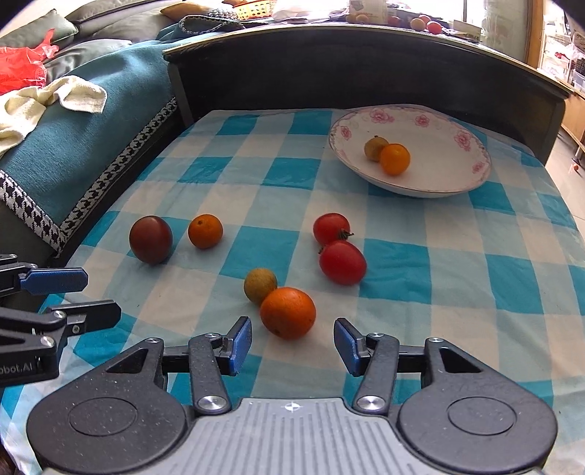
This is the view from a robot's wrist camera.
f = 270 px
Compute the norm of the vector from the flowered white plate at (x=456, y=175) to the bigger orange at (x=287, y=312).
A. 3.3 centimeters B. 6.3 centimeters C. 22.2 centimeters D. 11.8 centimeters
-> C.
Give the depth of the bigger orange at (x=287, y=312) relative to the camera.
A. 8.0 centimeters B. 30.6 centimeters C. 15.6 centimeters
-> C.
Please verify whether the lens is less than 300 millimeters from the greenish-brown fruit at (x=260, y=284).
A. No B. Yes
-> B.
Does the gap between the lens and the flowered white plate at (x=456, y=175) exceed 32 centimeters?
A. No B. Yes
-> A.
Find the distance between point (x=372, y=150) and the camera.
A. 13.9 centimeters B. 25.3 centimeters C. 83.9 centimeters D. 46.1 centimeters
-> B.
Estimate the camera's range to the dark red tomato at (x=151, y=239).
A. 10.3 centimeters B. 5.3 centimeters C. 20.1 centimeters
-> C.
